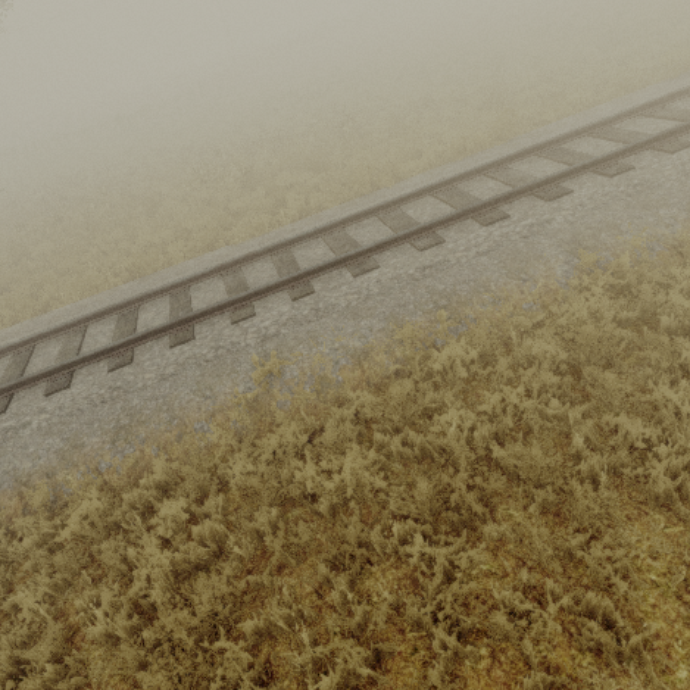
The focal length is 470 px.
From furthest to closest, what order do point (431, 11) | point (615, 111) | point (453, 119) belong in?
point (431, 11)
point (453, 119)
point (615, 111)

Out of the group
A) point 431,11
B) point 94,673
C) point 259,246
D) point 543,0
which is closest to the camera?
point 94,673

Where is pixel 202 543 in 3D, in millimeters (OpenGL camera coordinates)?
(-1631, -2227, -5323)

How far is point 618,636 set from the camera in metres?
3.92

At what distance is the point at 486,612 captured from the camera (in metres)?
4.13

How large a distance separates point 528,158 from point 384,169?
3568 millimetres

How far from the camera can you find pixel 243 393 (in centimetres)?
668

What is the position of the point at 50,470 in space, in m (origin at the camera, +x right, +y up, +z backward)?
(-4.11, -1.73, -6.33)

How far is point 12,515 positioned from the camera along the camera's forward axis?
615cm

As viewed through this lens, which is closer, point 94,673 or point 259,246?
point 94,673

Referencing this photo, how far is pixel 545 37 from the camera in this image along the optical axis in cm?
2075

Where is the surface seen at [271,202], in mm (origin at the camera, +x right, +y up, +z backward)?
(-2025, 3884, -12417)

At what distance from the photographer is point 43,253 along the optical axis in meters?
15.2

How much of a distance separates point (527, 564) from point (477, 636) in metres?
0.81

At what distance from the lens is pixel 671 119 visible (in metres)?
9.84

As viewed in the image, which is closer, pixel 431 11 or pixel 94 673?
pixel 94 673

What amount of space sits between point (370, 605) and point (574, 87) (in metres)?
14.8

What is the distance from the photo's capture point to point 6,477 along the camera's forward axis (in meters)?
6.36

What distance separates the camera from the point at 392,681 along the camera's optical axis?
375 cm

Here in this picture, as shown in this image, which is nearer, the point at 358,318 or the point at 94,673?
the point at 94,673

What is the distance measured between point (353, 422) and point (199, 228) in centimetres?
935

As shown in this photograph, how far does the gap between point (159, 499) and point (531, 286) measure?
6018 millimetres
